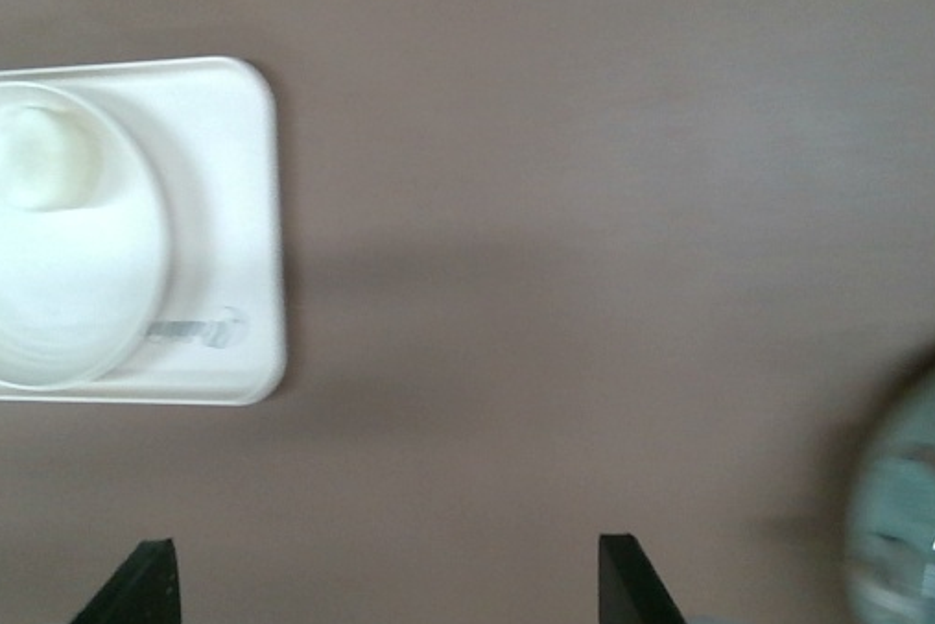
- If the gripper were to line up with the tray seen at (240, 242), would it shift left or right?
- left
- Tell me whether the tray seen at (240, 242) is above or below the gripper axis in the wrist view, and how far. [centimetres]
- Estimate: 5.5 centimetres up.
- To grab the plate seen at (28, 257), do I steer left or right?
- Hmm, left.
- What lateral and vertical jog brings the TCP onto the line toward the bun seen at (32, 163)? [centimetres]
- Move 23.9 centimetres to the left and 10.5 centimetres up.
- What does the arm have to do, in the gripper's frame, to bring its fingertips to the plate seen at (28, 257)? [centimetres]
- The fingertips will meet the plate seen at (28, 257) after a gripper-frame move of 26.2 centimetres to the left, 4.4 centimetres up and 32.5 centimetres forward.
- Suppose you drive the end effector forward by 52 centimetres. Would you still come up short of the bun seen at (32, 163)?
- no
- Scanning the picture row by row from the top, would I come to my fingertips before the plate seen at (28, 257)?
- No.
